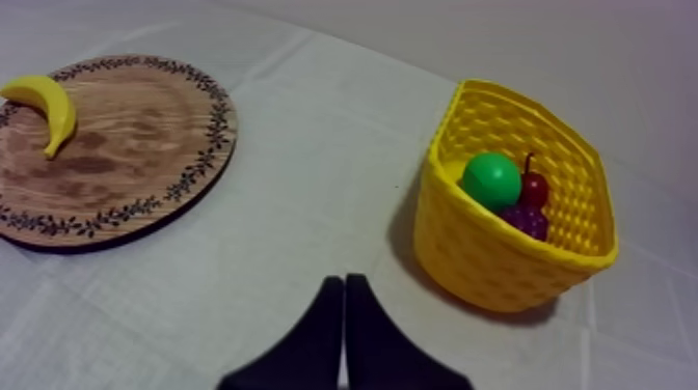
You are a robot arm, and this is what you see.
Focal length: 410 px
> Could you estimate how far the spot at pixel (199, 171) is from the camera?
13.4 inches
> Could you estimate how far the spot at pixel (680, 148) is from the camera?
22.0 inches
> Could you estimate how far the spot at pixel (472, 331) is from the camera?
12.2 inches
> Could you estimate how far the spot at pixel (216, 139) is from the camera?
14.8 inches
